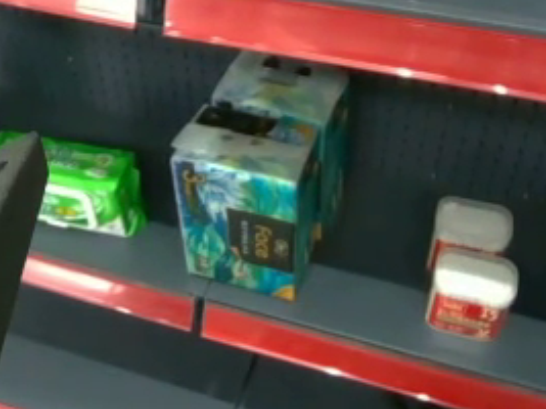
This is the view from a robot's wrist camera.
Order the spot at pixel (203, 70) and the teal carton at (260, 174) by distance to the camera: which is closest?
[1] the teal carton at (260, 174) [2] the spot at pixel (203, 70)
1
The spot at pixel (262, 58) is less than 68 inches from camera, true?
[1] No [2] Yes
2
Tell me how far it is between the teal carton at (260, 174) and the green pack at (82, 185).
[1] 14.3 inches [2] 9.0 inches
2
